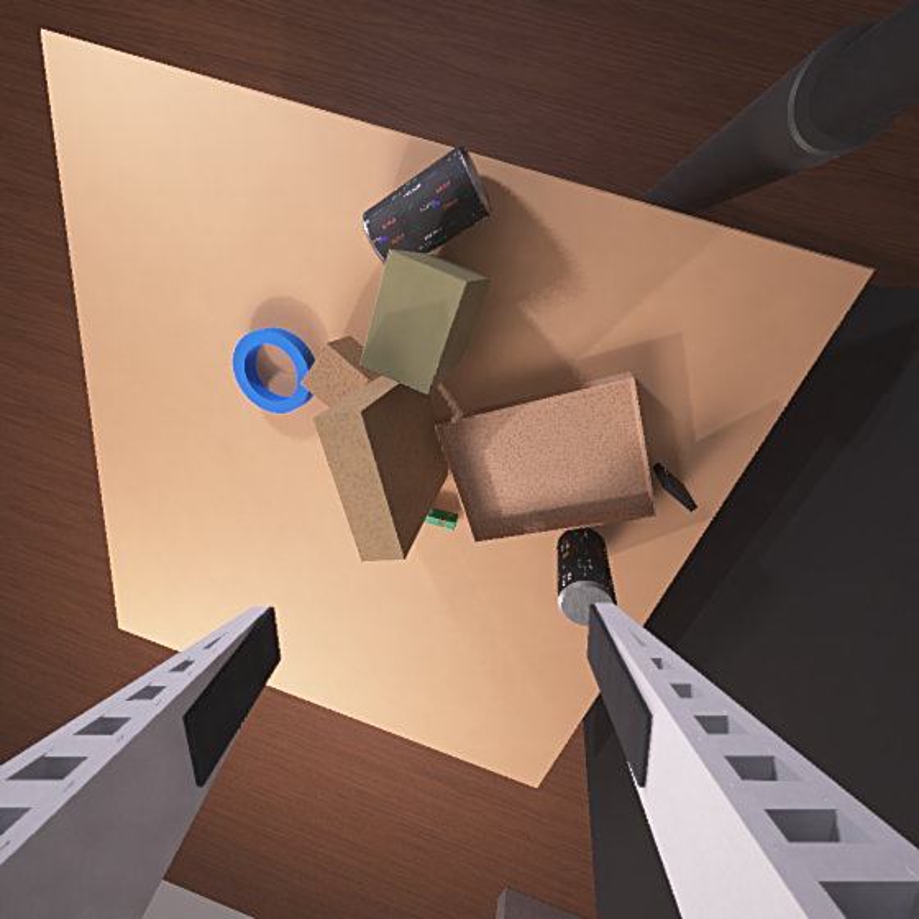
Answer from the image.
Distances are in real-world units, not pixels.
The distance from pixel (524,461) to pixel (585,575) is 0.16 meters.
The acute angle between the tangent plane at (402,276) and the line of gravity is 90 degrees.
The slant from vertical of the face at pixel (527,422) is 90 degrees.
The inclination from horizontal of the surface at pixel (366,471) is 0 degrees.
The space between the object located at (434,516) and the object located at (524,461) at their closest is 0.02 meters.
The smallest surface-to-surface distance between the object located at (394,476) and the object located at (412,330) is 0.02 meters.
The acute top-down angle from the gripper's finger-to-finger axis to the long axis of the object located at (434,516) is 12 degrees.
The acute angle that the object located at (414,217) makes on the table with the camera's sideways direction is 28 degrees.
